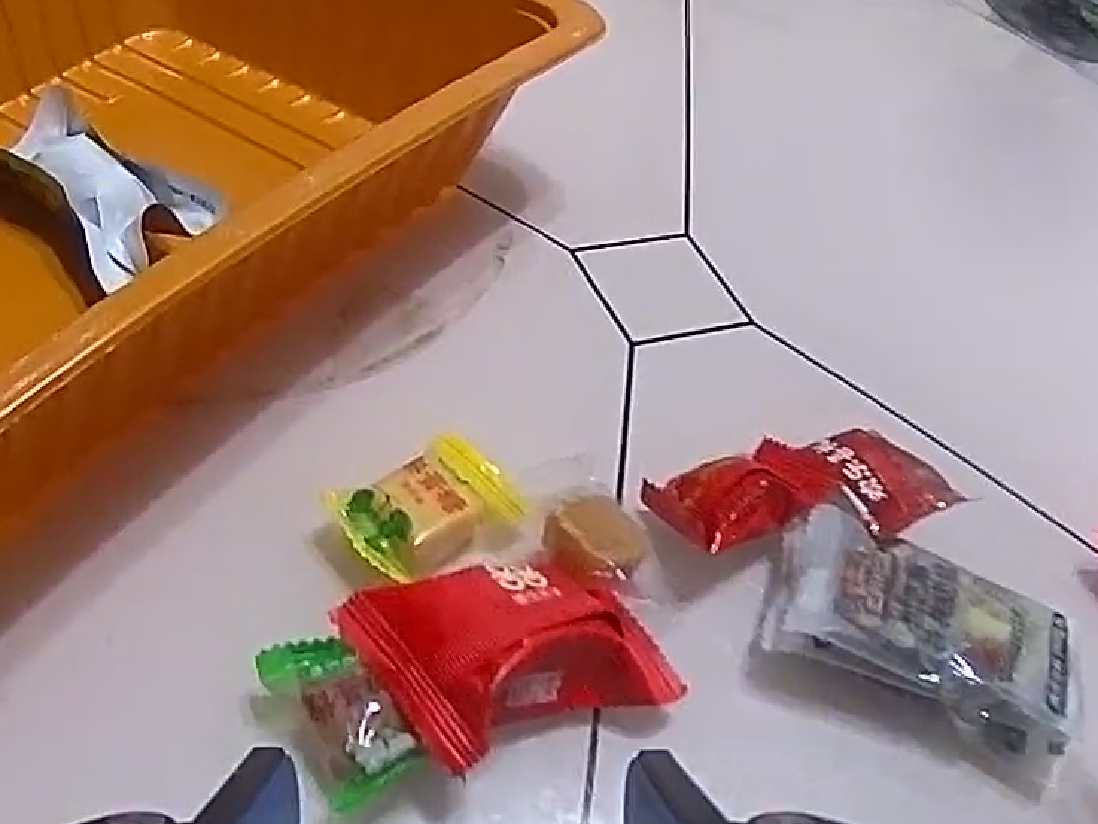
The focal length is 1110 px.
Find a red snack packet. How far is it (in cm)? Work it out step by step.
Position in the image: (474, 651)
Endpoints: (388, 689), (626, 609)
Size in the image = sqrt((626 - 388)^2 + (689 - 609)^2) = 251 px
True size ≈ 5.6 cm
Depth = focal length * true size / size in the image = 1110 * 5.6 / 251 = 24.8 cm
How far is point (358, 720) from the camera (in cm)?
22.8
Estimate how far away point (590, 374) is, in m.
0.322
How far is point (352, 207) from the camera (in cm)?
30.5
